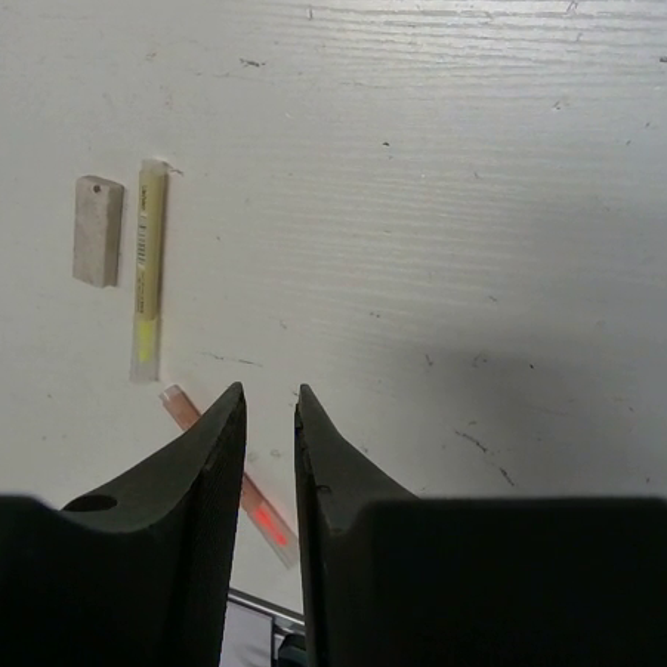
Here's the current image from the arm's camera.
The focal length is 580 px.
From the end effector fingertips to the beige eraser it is 18.3 cm.
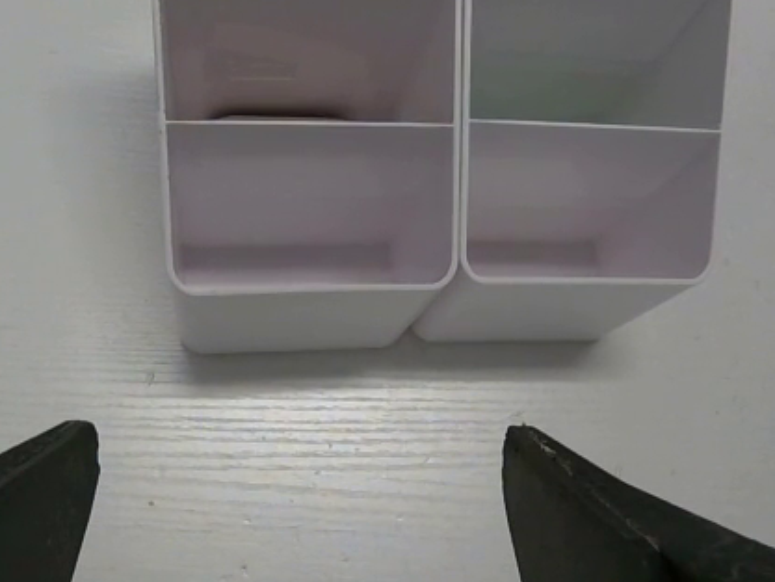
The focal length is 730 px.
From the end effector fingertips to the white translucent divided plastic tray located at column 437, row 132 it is 13.1 cm.
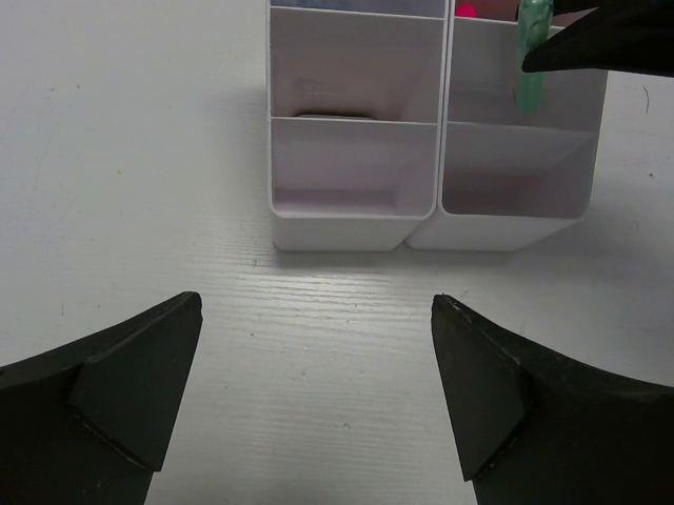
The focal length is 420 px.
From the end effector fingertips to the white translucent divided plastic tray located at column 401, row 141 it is 13.0 cm.
